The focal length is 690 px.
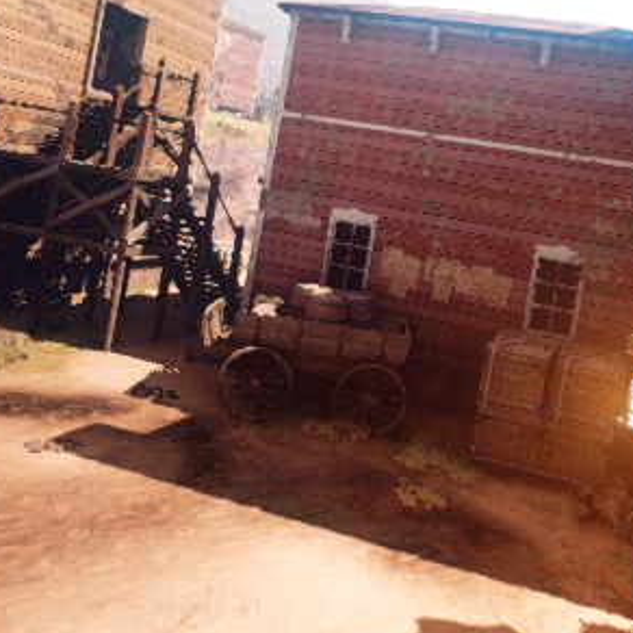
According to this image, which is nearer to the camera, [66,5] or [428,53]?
[428,53]

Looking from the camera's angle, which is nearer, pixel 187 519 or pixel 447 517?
pixel 187 519

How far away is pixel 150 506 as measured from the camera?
8.59 metres

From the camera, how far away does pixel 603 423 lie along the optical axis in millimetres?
9879

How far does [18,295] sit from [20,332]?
3.69m

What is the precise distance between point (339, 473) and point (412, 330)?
3957 mm

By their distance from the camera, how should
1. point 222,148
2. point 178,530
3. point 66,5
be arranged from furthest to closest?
point 222,148, point 66,5, point 178,530

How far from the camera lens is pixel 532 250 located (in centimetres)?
1199

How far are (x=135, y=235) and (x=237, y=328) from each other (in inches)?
147

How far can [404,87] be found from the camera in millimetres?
12623

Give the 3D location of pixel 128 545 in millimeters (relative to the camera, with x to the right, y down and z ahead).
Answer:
(-1707, 2122, 7755)

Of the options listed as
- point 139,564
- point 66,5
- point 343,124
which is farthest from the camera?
point 66,5

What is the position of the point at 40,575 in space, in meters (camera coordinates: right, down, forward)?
(-2.30, 2.16, 7.18)

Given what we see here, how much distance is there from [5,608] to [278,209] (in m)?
8.70

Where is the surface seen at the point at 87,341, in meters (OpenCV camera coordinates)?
(-4.22, 0.31, 14.82)

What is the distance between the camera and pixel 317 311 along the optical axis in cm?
1137

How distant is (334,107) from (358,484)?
7.21m

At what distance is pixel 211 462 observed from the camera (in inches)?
389

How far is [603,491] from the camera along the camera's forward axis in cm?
949

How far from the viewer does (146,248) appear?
14.2 m

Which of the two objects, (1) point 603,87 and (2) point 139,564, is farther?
(1) point 603,87

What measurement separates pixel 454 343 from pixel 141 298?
981 cm

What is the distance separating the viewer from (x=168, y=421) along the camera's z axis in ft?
36.7
